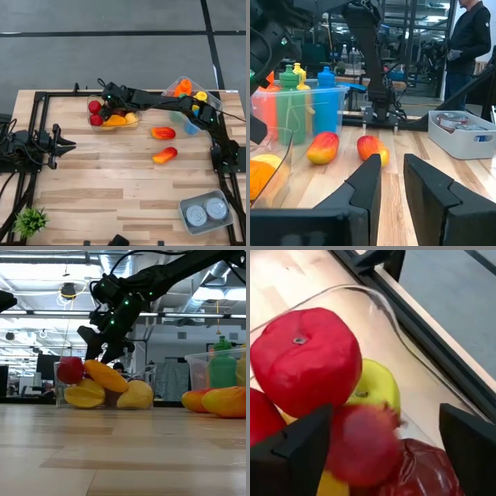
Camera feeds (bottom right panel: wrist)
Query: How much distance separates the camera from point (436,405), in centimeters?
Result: The depth is 23.7 cm.
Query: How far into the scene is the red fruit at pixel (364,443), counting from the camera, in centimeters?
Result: Roughly 12.7 cm from the viewpoint.
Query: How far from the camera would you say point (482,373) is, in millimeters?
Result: About 243 mm from the camera.
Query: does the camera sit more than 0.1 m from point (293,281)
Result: Yes
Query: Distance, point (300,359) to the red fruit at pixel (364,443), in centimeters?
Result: That's roughly 5.9 cm.
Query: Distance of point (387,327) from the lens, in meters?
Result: Maybe 0.273 m.
